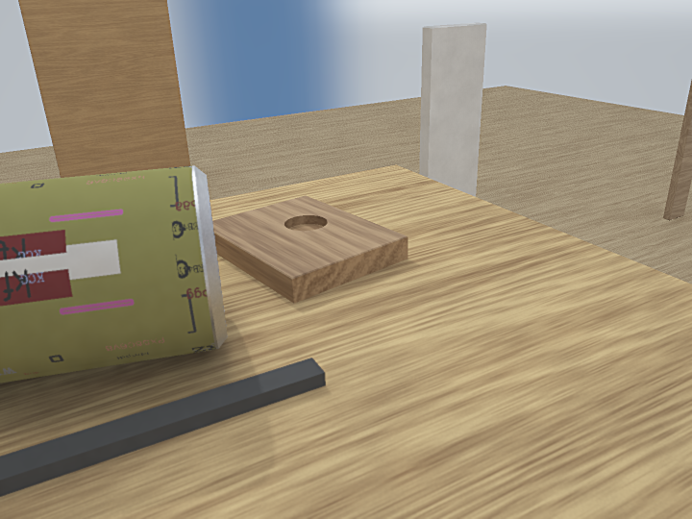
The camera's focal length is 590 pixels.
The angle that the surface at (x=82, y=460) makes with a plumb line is 0 degrees.
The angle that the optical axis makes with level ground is 25 degrees.
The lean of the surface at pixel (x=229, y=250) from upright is 0 degrees.
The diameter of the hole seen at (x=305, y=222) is 25 mm.
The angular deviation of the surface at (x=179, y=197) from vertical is 60 degrees.
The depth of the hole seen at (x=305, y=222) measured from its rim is 5 mm.
